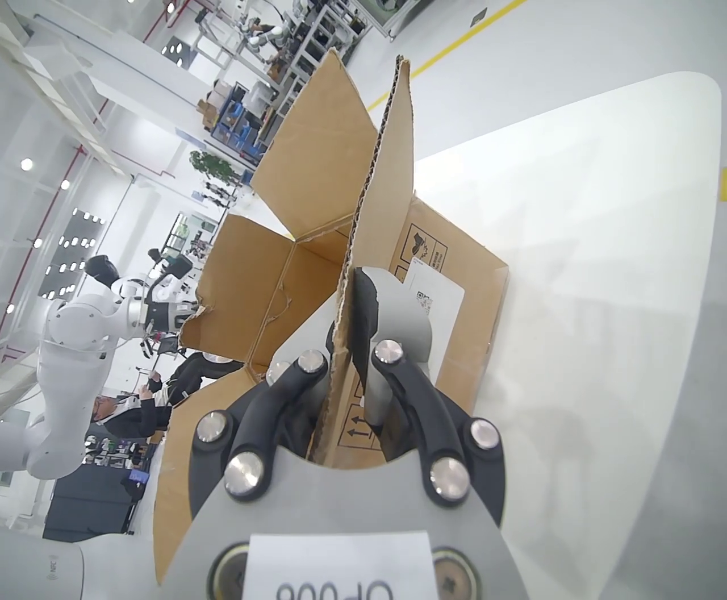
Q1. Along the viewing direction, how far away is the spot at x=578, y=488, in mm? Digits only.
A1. 194

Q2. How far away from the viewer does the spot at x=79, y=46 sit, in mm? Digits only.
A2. 2806

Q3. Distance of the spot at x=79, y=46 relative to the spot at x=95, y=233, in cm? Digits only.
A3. 315.4

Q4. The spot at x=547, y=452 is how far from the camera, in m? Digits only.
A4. 0.220

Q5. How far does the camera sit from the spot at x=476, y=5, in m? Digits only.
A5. 1.964

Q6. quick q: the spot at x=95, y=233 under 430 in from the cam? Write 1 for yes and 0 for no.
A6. 1

